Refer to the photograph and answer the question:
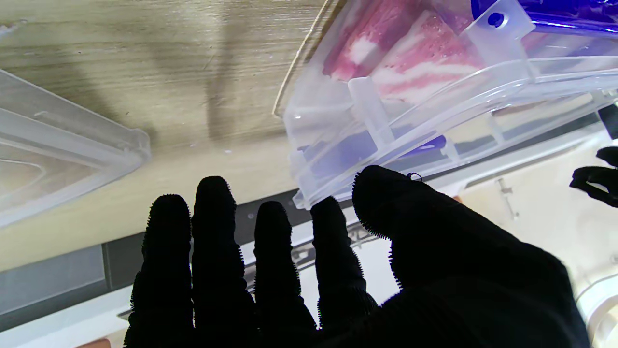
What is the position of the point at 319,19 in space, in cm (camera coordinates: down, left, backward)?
(-6.8, -0.9, -11.5)

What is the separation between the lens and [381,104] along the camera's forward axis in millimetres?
93

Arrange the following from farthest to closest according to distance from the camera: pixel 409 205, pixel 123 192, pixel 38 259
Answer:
1. pixel 38 259
2. pixel 123 192
3. pixel 409 205

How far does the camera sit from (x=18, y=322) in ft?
1.090

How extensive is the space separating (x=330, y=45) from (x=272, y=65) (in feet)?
0.101

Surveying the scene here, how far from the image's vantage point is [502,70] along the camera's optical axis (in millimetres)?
71

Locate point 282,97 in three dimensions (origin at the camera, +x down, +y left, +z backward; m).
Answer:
(-0.049, 0.011, -0.169)

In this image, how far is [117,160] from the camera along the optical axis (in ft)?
0.483

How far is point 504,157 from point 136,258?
839 mm

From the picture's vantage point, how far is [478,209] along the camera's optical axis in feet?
2.010

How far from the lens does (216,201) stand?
114 mm

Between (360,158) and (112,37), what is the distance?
0.317ft

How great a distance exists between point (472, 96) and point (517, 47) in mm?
19

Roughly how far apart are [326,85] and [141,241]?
0.397 metres

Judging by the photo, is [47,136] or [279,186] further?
[279,186]

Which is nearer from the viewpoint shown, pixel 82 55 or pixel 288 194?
pixel 82 55

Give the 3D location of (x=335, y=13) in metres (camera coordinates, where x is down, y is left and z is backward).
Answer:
(-0.071, -0.016, -0.115)

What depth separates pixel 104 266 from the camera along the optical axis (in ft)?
1.242

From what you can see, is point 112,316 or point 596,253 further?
point 596,253

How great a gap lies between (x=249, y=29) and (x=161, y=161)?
13.2 centimetres

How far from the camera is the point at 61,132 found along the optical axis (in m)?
0.111

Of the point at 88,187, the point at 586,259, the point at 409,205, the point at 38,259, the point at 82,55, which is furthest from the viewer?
the point at 586,259

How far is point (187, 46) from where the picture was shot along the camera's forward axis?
106 mm
